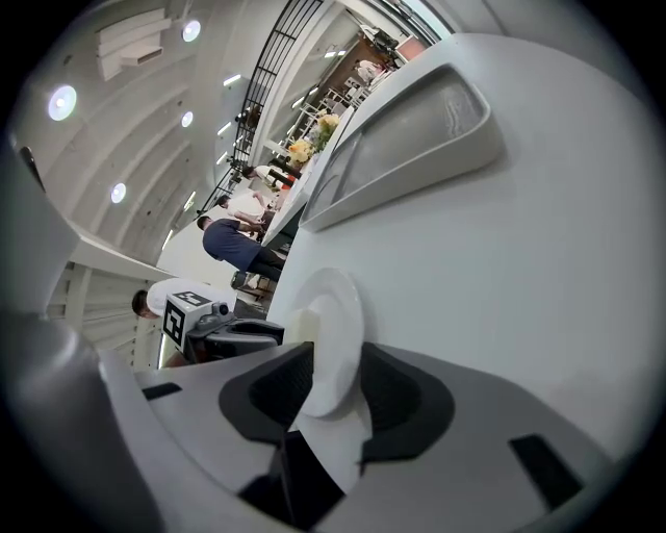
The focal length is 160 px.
depth of the spot at pixel (451, 199)
9.7 cm
Of the two, the spot at pixel (413, 214) and the spot at pixel (443, 324), which one is farther back?
the spot at pixel (413, 214)
What's the distance from my viewpoint to the spot at pixel (274, 244)?
104.1 cm
